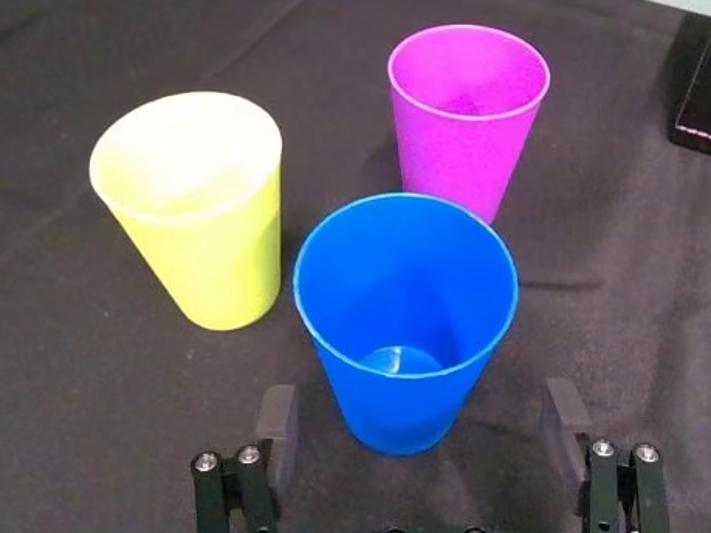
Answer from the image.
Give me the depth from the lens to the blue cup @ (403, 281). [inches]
Around 8.7in

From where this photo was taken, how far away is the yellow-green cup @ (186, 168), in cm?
Around 24.0cm

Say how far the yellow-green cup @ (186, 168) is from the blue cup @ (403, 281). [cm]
Around 9.6cm

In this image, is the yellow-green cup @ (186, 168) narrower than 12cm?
Yes

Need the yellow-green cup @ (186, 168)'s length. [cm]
Around 8.5cm

